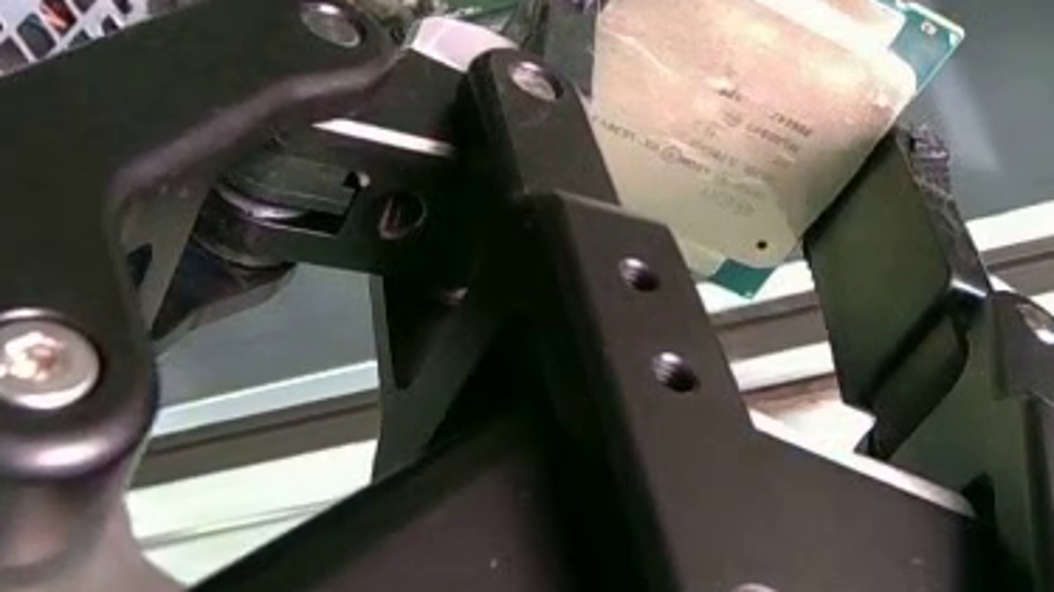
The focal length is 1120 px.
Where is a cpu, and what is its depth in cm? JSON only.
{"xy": [748, 108], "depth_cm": 15.2}
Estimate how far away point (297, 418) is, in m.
0.216
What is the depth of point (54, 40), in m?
0.301
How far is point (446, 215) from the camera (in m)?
0.113
